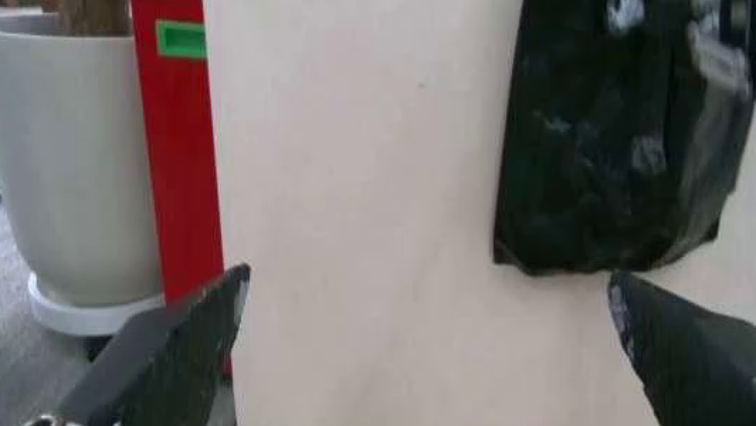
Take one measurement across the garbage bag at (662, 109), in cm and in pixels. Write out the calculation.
Physical size: about 29.5 cm
Edges: (510, 92), (750, 120)
Size in the image = sqrt((750 - 510)^2 + (120 - 92)^2) = 242 px
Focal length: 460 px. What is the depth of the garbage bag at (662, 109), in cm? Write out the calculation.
Distance = focal length * physical size / size in the image = 460 * 29.5 / 242 = 56.1 cm
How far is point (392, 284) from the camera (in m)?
0.69
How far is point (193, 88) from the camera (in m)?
0.74
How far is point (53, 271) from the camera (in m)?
0.90
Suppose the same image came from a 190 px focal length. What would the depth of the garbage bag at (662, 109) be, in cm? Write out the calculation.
Distance = focal length * physical size / size in the image = 190 * 29.5 / 242 = 23.2 cm
